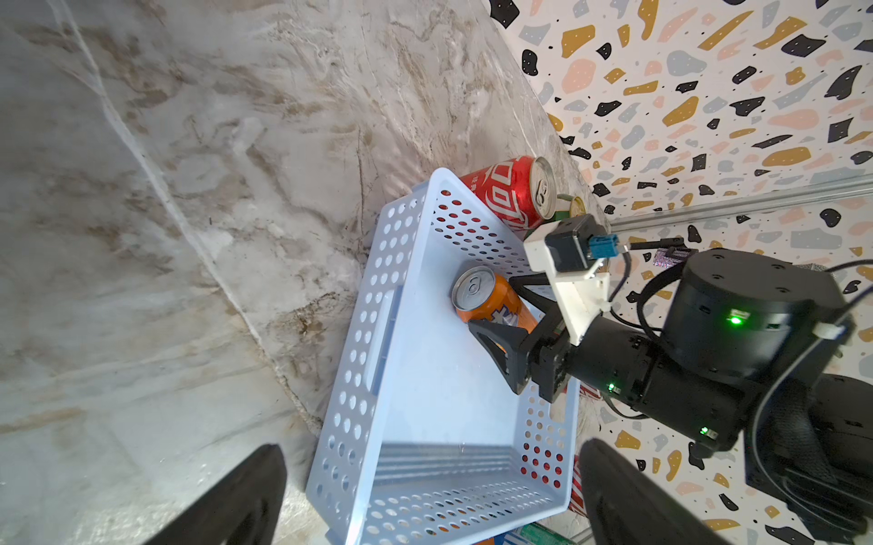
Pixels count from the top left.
Q: The gripper tips — how far from the red can at (x=506, y=189)? Roughly is fine.
A: 23 cm
